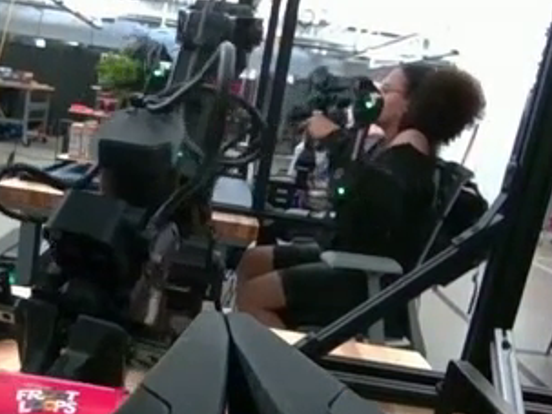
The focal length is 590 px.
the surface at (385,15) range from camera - 449 centimetres.
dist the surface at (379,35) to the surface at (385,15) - 14 centimetres.
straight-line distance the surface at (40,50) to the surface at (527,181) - 487 centimetres.
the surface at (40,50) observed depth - 480 centimetres.
